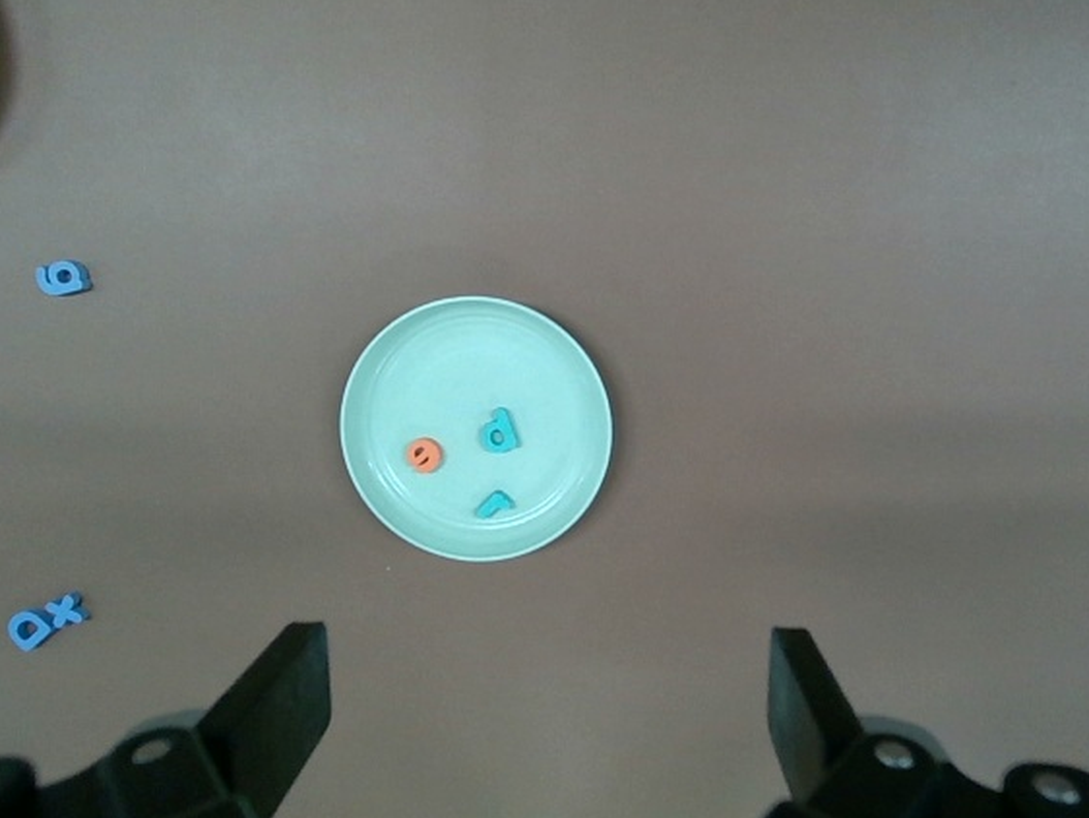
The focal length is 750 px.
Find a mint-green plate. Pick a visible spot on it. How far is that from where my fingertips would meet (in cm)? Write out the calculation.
Where the fingertips would meet: pixel (556, 644), depth: about 16.4 cm
Mint-green plate: pixel (456, 359), depth: about 55.8 cm
Ahead = object depth - fingertip depth = 55.8 - 16.4 = 39.4 cm
Right of the fingertips: about -10.0 cm
Down from the fingertips: about -6.8 cm
Straight-line distance = sqrt(ahead^2 + right^2 + down^2) = sqrt(39.4^2 + (-10.0)^2 + (-6.8)^2) = 41.2 cm
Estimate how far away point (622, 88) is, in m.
0.530
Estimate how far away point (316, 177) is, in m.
0.545
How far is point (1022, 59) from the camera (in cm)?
52.0
